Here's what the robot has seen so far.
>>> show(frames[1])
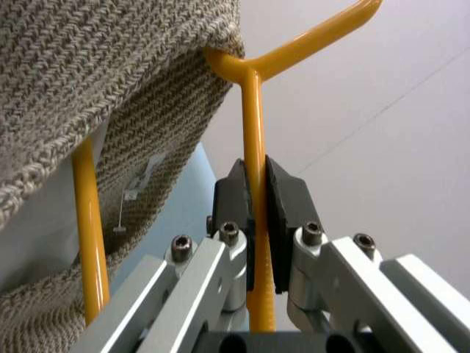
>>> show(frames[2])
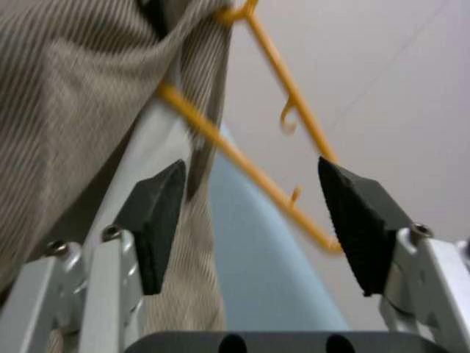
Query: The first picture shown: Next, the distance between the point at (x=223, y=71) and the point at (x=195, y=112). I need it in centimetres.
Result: About 3.0 centimetres apart.
